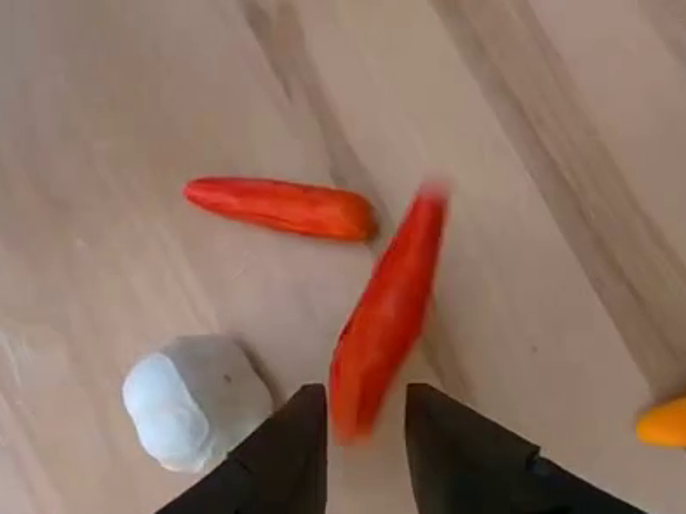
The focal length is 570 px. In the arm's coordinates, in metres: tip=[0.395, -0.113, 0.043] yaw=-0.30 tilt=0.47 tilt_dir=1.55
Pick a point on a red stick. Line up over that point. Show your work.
Red stick: pixel (387, 314)
Spot straight below the gripper: (379, 407)
Offset right in the image ≈ 0.002 m
Offset up in the image ≈ 0.024 m
Image right, in the arm's axes = (cos(yaw), sin(yaw)) = (cos(-0.30), sin(-0.30)) = (0.955, -0.296)
Image up, in the arm's axes = (-sin(yaw), cos(yaw)) = (0.296, 0.955)
Move = offset right × image right + offset up × image up = 0.002 × (0.955, -0.296) + 0.024 × (0.296, 0.955) = (0.009, 0.022) m
Target = tip + move = (0.395, -0.113) + (0.009, 0.022) = (0.404, -0.091) m
Distance to move = √(0.009² + 0.022²) = 0.024 m
Lined up before the move (within 0.02 m)? 0.024 ≥ 0.02, so no
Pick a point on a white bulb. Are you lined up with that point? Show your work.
White bulb: pixel (194, 401)
Spot straight below the gripper: (379, 407)
Offset right in the image ≈ -0.042 m
Offset up in the image ≈ 0.002 m
Image right, in the arm's axes = (cos(yaw), sin(yaw)) = (cos(-0.30), sin(-0.30)) = (0.955, -0.296)
Image up, in the arm's axes = (-sin(yaw), cos(yaw)) = (0.296, 0.955)
Move = offset right × image right + offset up × image up = -0.042 × (0.955, -0.296) + 0.002 × (0.296, 0.955) = (-0.040, 0.014) m
Target = tip + move = (0.395, -0.113) + (-0.040, 0.014) = (0.355, -0.099) m
Distance to move = √((-0.040)² + 0.014²) = 0.042 m
Lined up (within 0.02 m)? 0.042 ≥ 0.02, so no
